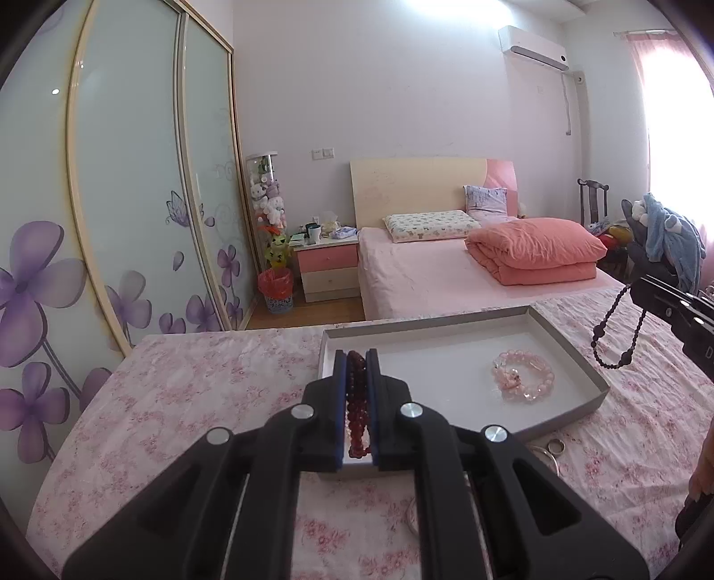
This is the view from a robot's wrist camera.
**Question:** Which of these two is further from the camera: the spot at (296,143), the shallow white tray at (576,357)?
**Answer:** spot at (296,143)

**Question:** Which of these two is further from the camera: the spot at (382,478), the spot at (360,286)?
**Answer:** spot at (360,286)

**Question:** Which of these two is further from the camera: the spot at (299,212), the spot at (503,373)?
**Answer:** spot at (299,212)

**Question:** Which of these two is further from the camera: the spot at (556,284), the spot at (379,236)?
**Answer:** spot at (379,236)

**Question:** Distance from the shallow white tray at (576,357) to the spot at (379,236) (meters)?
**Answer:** 1.74

